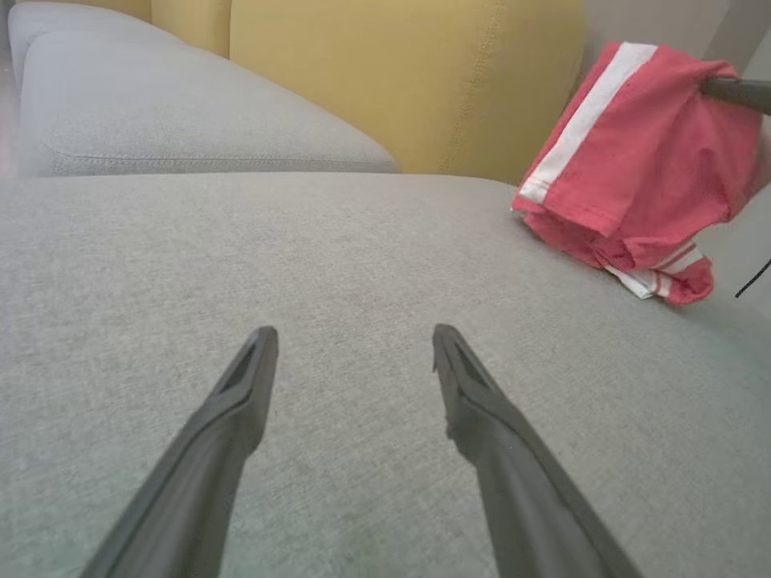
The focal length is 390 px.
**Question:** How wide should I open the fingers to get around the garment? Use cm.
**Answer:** 15.6 cm.

